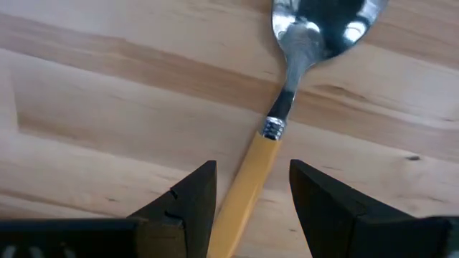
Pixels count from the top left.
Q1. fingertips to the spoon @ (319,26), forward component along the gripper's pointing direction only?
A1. 0.4 in

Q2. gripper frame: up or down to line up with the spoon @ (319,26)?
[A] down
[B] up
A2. [B] up

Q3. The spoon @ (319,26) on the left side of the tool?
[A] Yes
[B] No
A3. [B] No

